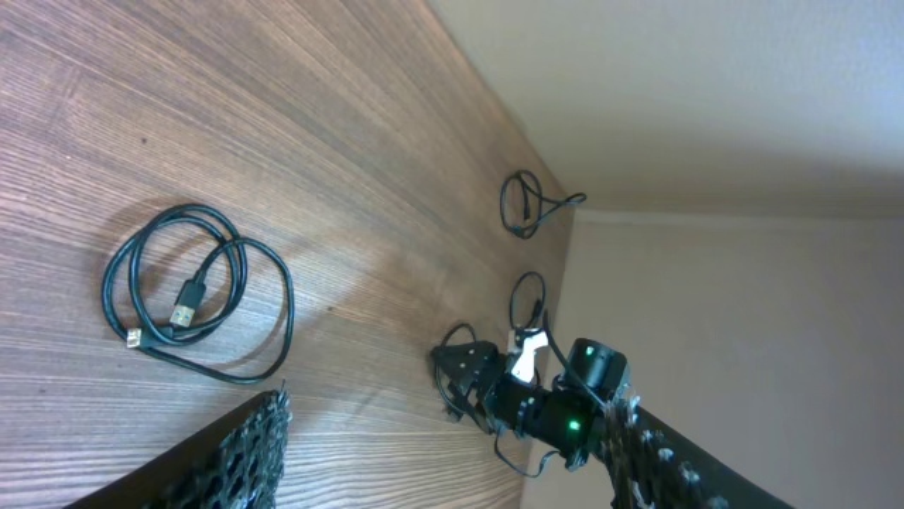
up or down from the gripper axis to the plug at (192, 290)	down
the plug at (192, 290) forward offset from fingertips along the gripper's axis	0.208 metres
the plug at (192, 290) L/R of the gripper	left
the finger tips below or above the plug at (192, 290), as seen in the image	below
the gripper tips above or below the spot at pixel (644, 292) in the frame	below
